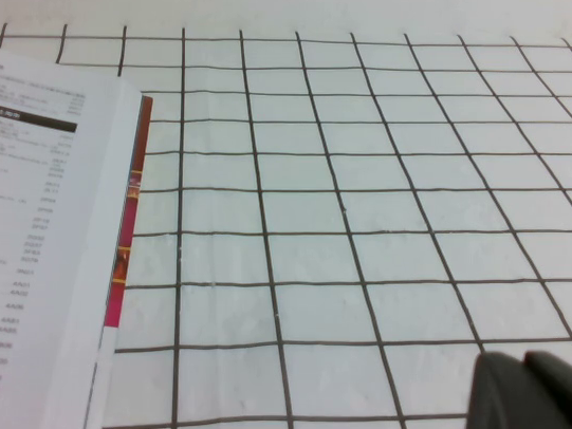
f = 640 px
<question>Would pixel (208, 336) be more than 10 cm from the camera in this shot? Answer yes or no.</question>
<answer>Yes</answer>
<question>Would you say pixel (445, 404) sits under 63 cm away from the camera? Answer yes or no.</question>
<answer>Yes</answer>
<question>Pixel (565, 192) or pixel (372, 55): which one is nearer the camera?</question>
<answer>pixel (565, 192)</answer>
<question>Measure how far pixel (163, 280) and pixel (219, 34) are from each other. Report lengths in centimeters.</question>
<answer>29.2</answer>
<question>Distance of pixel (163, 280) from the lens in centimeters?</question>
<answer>32.8</answer>
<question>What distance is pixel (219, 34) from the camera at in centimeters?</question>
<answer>55.1</answer>
